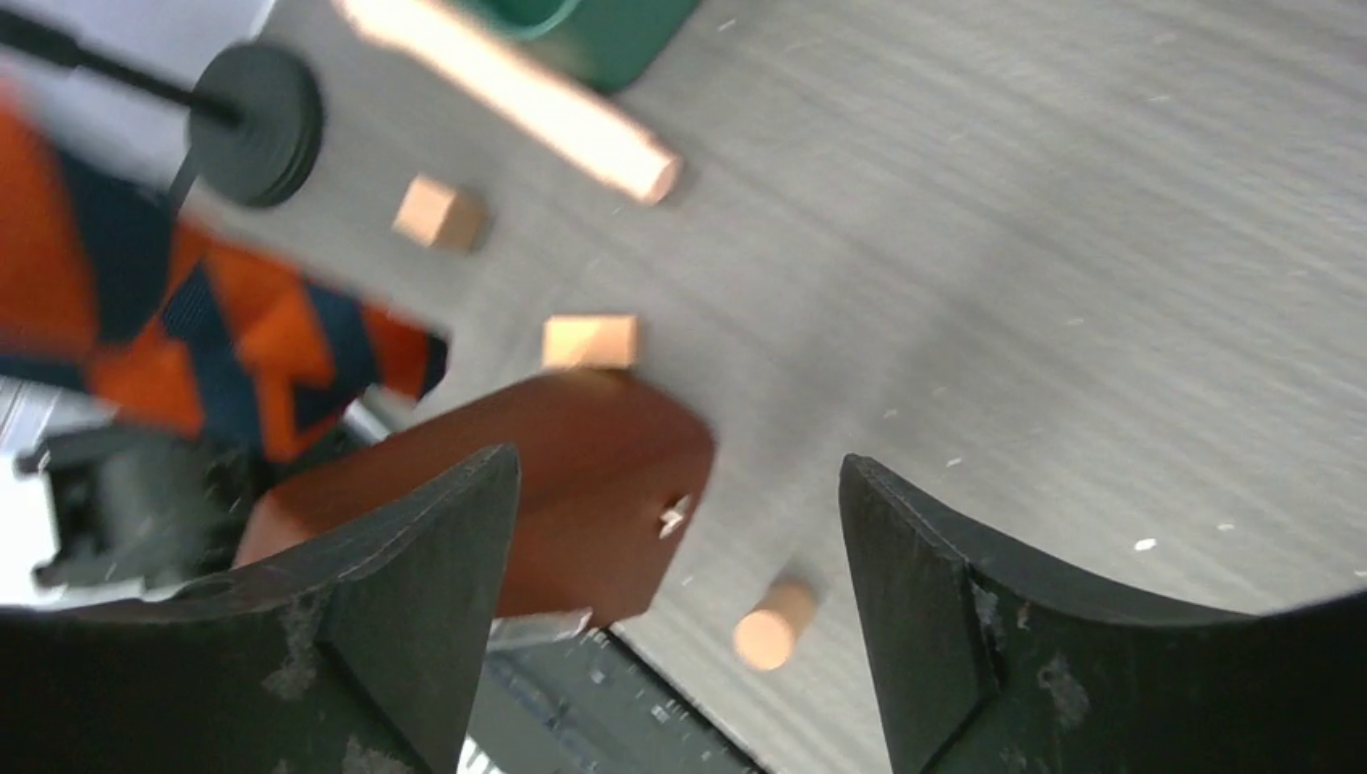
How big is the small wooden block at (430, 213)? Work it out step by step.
Physical span ≈ 4.4 cm
Edge pixels: (402, 203), (482, 232)
Span in pixels = √((482 - 402)² + (232 - 203)²) = 85 px
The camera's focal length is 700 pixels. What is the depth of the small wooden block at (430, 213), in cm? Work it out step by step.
Distance = focal length × physical span / span in pixels = 700 × 4.4 / 85 = 36.2 cm
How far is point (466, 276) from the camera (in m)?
0.401
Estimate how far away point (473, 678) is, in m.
0.123
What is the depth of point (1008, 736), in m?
0.073
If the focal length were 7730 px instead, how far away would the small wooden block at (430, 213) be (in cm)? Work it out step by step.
Distance = focal length × physical span / span in pixels = 7730 × 4.4 / 85 = 400.1 cm
